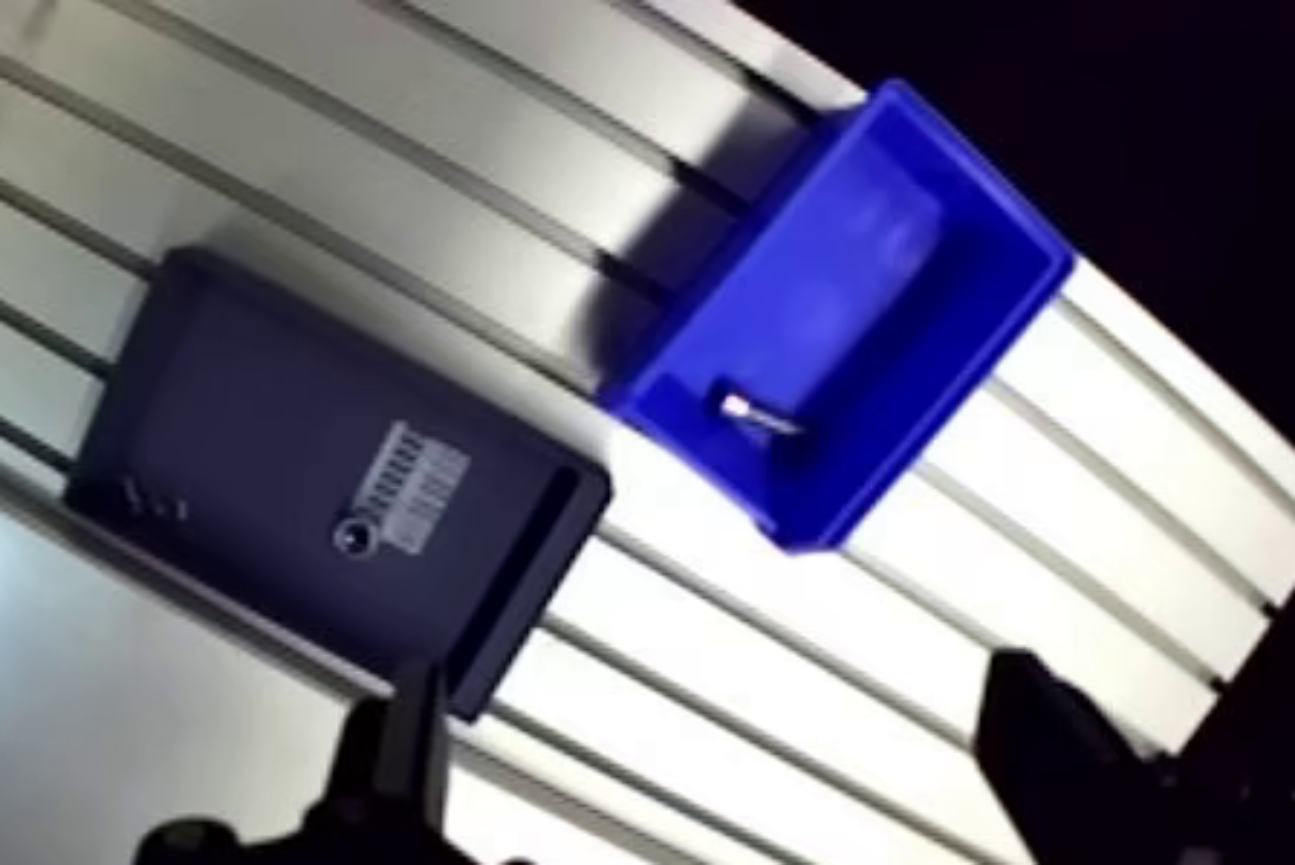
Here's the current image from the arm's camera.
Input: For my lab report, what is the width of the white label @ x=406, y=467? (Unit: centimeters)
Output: My estimate is 3.6 centimeters.
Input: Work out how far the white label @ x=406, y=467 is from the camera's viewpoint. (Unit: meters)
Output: About 0.474 meters from the camera.
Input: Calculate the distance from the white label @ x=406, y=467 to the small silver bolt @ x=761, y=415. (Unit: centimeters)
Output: Straight line: 15.3 centimeters.
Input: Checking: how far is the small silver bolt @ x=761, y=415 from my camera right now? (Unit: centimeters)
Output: The small silver bolt @ x=761, y=415 sits about 46.2 centimeters away.
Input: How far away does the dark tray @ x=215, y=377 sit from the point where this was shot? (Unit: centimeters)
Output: About 46.3 centimeters.
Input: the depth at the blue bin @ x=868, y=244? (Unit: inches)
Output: The camera is 17.5 inches from the blue bin @ x=868, y=244.
